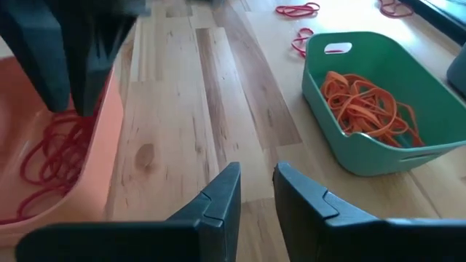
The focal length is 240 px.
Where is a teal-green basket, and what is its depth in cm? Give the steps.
Pixel: (429, 109)
Opposite edges: (317, 122), (429, 72)
Span in pixels = √((429 − 317)² + (122 − 72)²) = 123 px
True span ≈ 11.2 cm
Depth = focal length × true span / span in pixels = 240 × 11.2 / 123 = 21.9 cm
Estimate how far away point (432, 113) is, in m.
0.217
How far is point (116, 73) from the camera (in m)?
0.287
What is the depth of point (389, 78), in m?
0.260
